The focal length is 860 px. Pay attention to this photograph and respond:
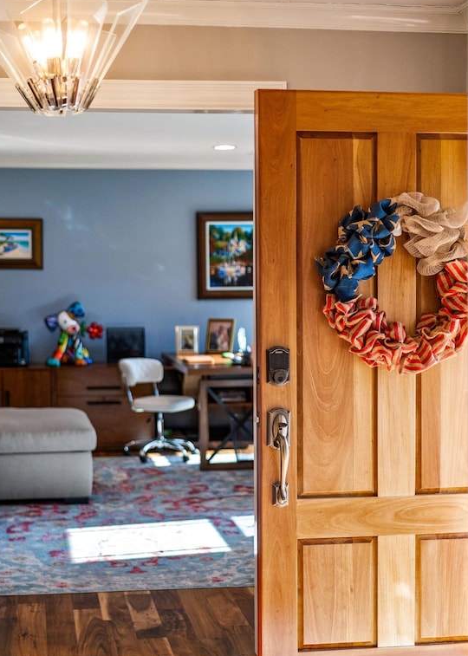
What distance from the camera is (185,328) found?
7946 mm

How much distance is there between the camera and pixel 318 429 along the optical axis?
2863mm

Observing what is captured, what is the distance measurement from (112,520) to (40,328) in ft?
9.98

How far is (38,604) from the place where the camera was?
3882mm

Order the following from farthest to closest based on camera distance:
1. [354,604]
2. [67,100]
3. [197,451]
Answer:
[197,451]
[354,604]
[67,100]

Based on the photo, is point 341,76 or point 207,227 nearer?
point 341,76

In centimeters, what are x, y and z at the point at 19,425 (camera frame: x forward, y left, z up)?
(566, 142, -64)

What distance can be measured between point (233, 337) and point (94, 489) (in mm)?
2402

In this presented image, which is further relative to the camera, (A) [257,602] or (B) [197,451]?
(B) [197,451]

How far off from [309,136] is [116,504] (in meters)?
3.59

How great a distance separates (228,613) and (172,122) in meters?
3.59

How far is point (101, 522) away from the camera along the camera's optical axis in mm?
5287

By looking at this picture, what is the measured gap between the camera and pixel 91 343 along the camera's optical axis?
7.98 m

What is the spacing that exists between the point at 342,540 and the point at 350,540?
0.09 feet

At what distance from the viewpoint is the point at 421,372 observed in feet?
9.52

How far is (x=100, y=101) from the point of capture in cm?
312

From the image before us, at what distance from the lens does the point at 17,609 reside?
3.81m

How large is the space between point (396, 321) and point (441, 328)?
15cm

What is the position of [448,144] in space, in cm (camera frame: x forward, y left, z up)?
(289, -72, 62)

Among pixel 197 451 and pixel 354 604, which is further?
pixel 197 451

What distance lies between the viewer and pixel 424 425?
9.56 feet

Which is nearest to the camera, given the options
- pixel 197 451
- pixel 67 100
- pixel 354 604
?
pixel 67 100

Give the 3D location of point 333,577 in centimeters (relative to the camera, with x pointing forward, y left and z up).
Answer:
(285, -33, -83)
